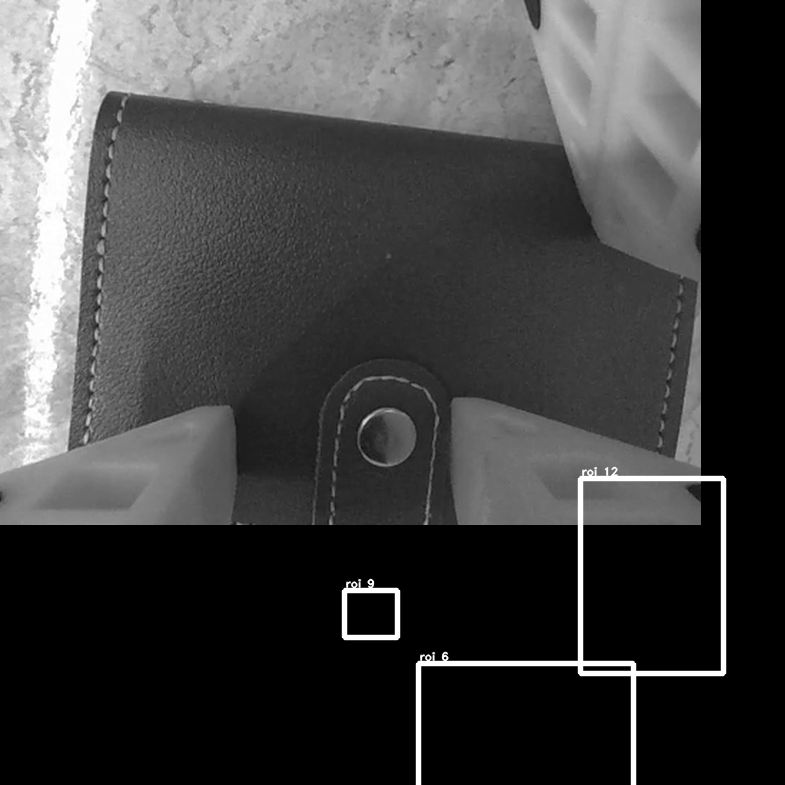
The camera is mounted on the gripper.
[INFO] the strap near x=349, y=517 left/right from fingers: right 0.1 cm
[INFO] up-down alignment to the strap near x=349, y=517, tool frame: down 1.3 cm
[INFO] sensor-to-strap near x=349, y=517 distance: 9.2 cm
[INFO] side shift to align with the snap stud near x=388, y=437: right 0.7 cm
